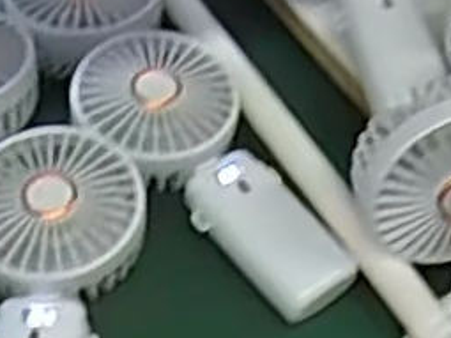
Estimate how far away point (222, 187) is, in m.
0.52
